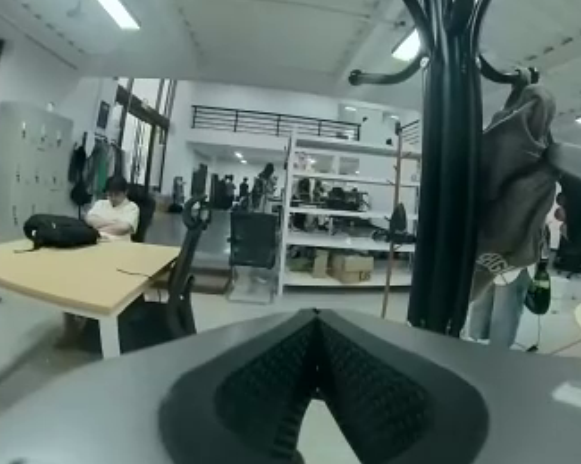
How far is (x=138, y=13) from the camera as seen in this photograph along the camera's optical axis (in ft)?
6.404

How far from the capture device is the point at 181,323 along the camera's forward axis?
1.309m

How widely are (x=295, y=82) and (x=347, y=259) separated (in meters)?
2.409

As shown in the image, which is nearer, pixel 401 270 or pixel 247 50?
pixel 247 50

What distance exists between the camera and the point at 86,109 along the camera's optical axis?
3.380 metres

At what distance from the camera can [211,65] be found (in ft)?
10.121

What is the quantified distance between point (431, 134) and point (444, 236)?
0.295ft

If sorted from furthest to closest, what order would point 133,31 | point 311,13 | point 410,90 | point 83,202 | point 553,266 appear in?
point 553,266 → point 83,202 → point 410,90 → point 133,31 → point 311,13

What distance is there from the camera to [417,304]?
23.2cm

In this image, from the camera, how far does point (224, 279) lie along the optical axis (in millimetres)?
3213

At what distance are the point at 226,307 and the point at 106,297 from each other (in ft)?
6.151

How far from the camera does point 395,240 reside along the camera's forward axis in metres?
1.887

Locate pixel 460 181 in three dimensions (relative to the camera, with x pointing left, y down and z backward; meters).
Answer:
(-0.144, -0.040, -0.200)

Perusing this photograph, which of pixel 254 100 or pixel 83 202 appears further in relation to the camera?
pixel 254 100

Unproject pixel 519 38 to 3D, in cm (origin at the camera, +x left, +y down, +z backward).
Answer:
(-218.5, -177.0, -160.8)

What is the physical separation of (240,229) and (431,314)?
266.1cm

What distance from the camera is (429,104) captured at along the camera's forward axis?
0.660ft

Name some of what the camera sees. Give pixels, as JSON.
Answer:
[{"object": "cap", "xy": [519, 177]}]
